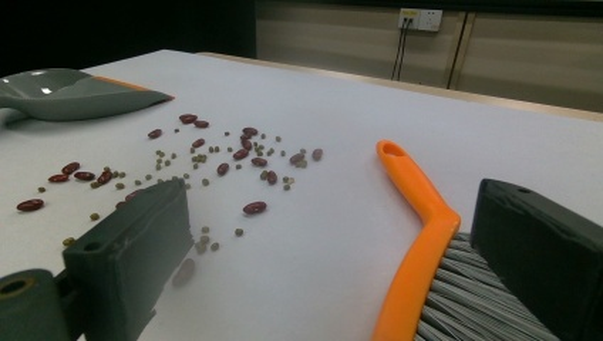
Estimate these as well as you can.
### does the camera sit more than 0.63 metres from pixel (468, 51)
Yes

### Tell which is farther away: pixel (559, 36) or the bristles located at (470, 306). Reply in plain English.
Between pixel (559, 36) and the bristles located at (470, 306), the greater distance from the camera belongs to pixel (559, 36).

